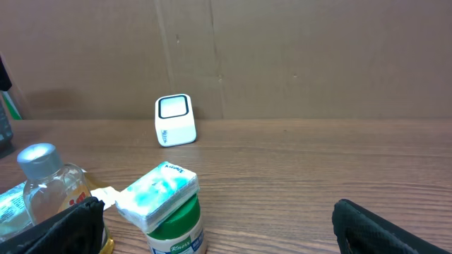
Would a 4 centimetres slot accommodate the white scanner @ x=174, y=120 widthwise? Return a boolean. False
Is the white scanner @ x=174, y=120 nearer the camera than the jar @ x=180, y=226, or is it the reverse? The jar
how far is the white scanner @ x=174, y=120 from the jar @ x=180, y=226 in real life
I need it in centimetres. ~32.3 centimetres
